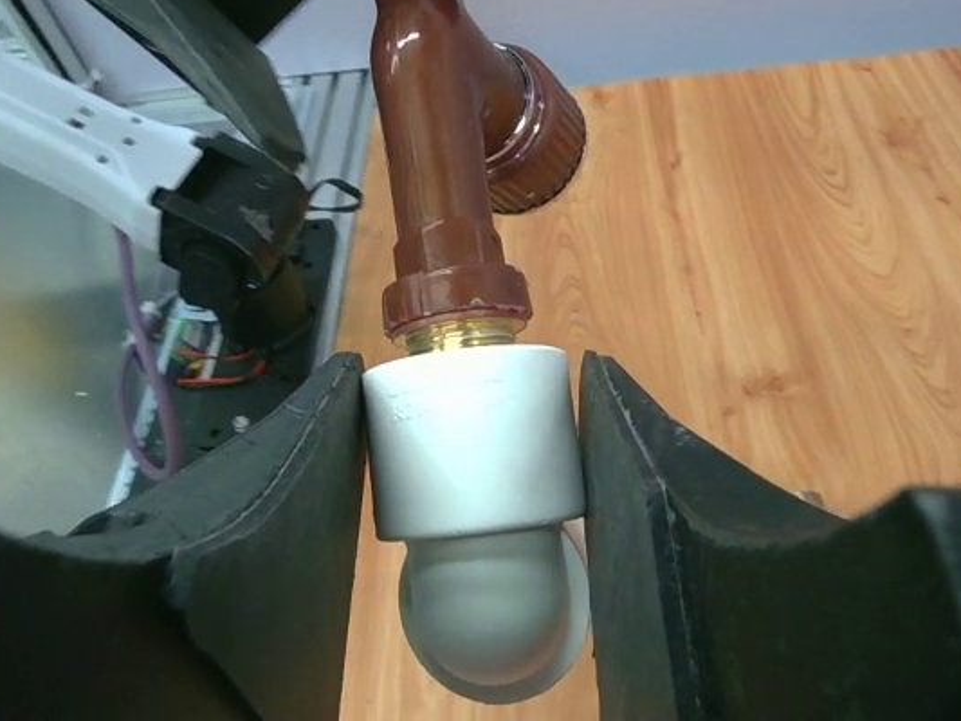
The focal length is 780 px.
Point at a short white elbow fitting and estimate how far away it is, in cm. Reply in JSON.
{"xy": [473, 431], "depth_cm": 12.0}
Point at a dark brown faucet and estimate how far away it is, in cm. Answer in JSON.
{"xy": [484, 127], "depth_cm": 15.9}
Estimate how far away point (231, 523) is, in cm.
7.3
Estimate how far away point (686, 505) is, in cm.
7.8
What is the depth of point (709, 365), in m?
0.49
